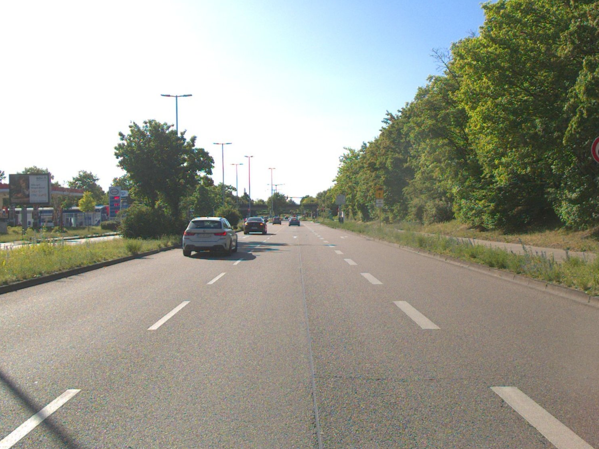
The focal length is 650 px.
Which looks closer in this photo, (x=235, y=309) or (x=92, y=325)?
(x=92, y=325)

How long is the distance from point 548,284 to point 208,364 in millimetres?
9165

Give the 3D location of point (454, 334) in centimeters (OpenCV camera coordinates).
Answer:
(205, 138, 852)

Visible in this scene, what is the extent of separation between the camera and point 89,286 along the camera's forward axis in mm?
14503

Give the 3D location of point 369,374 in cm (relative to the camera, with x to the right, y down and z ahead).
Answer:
(69, 141, 639)

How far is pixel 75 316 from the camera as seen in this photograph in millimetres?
10150

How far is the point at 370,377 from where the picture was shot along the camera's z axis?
628 cm

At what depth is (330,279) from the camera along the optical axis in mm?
16180

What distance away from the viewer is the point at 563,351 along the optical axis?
24.5 feet

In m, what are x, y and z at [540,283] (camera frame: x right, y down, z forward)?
(5.24, 1.22, 13.98)

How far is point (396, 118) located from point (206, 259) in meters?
49.0

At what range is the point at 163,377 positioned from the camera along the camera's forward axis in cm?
637

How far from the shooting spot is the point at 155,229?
35.9m

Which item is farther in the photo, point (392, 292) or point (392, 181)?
point (392, 181)

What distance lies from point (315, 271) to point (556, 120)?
28.3 feet

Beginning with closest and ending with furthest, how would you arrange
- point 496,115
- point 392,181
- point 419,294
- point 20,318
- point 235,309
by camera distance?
point 20,318, point 235,309, point 419,294, point 496,115, point 392,181

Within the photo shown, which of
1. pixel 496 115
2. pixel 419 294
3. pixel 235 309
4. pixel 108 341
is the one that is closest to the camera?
pixel 108 341

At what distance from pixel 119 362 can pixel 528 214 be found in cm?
2950

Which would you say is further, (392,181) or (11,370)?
(392,181)

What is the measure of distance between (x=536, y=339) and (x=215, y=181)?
37.4 meters

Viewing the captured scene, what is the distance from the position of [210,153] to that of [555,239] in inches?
944

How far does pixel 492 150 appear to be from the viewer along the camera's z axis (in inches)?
1097

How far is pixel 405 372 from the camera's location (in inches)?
254
